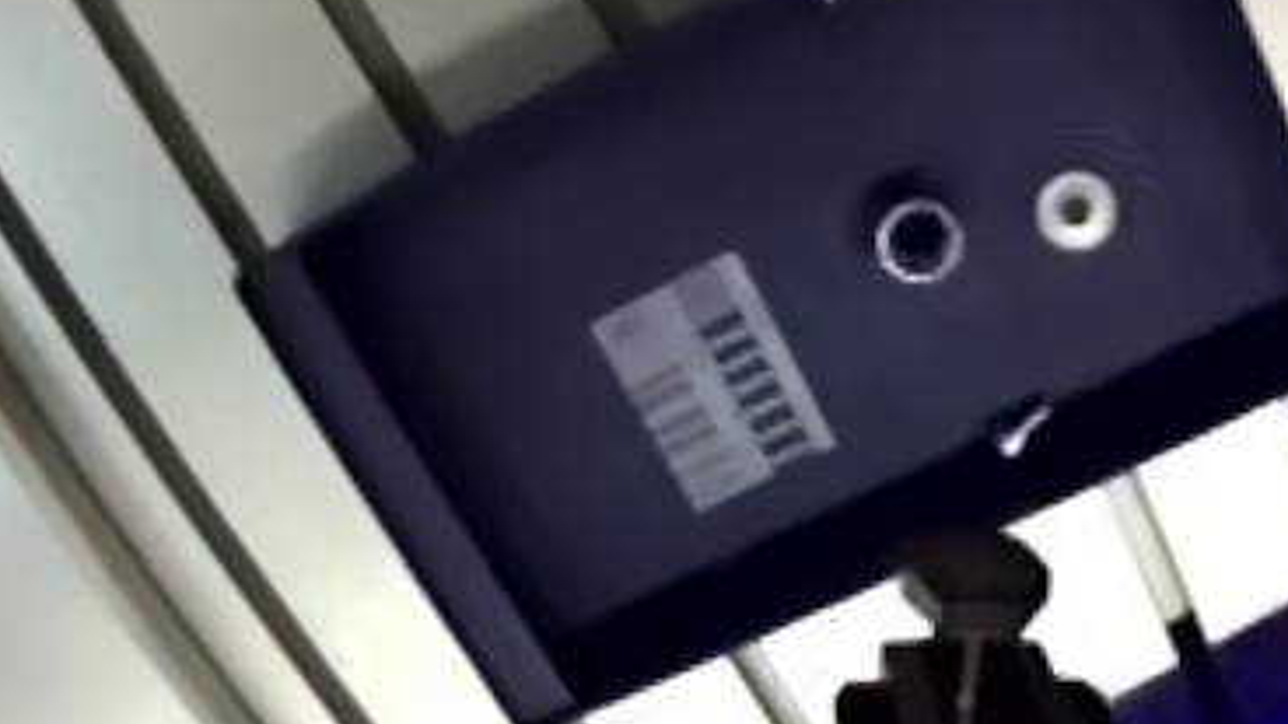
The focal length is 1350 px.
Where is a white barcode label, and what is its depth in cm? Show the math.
Location: (712, 382)
Opposite edges: (662, 288), (763, 480)
Size in pixels = √((763 - 662)² + (480 - 288)²) = 217 px
Actual size ≈ 4.9 cm
Depth = focal length · actual size / size in pixels = 1350 · 4.9 / 217 = 30.5 cm
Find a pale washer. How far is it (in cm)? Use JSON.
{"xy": [1076, 211], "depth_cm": 27.8}
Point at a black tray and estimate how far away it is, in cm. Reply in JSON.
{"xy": [477, 313], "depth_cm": 28.9}
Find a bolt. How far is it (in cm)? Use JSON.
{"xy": [971, 568], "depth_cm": 17.0}
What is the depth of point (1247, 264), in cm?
28.0
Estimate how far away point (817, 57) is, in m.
0.265
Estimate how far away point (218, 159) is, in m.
0.280
